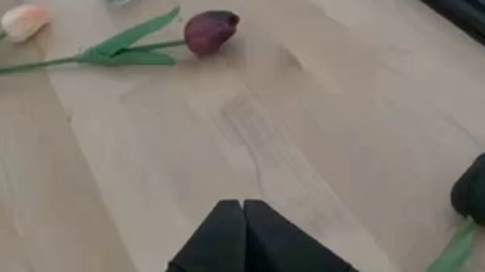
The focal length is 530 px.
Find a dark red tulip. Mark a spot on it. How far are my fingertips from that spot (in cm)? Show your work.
Where the fingertips would meet: pixel (246, 218), depth ~ 10.9 cm
Dark red tulip: pixel (210, 31), depth ~ 43.4 cm
Ahead = object depth - fingertip depth = 43.4 - 10.9 = 32.5 cm
Right of the fingertips ~ 0.2 cm
Down from the fingertips ~ -10.0 cm
Straight-line distance = sqrt(ahead**2 + right**2 + down**2) = sqrt(32.5**2 + 0.2**2 + (-10.0)**2) = 34.0 cm
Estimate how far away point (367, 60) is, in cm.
40.5
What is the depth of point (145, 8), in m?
0.52
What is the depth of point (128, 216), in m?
0.38
